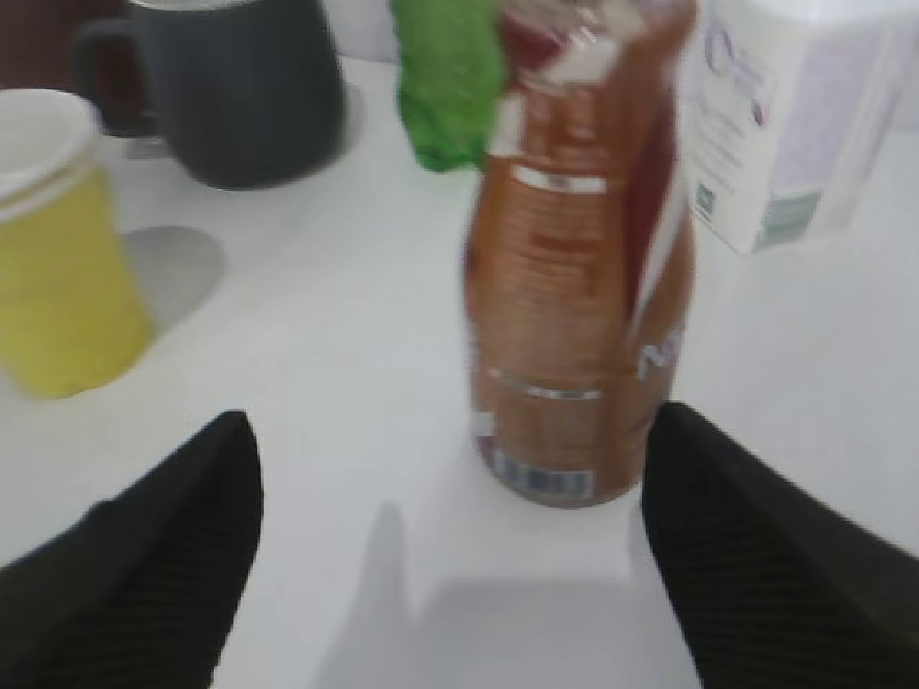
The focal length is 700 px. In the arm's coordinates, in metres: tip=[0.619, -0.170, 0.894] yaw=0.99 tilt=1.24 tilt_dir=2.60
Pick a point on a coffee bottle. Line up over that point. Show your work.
Coffee bottle: at (583, 274)
Where the gripper would land: (487, 621)
Gap right in the picture ≈ 0.026 m
Gap up in the picture ≈ 0.028 m
Picture right, in the arm's axes = (cos(yaw), sin(yaw)) = (cos(0.99), sin(0.99)) = (0.549, 0.836)
Picture up, in the arm's axes = (-sin(yaw), cos(yaw)) = (-0.836, 0.549)
Move = gap right * picture right + gap up * picture up = 0.026 * (0.549, 0.836) + 0.028 * (-0.836, 0.549) = (-0.009, 0.037) m
New position = tip + move = (0.619, -0.170) + (-0.009, 0.037) = (0.610, -0.133) m
Distance to move = sqrt((-0.009)^2 + 0.037^2) = 0.038 m
Lined up to begin with (within 0.02 m)? 0.038 >= 0.02, so no
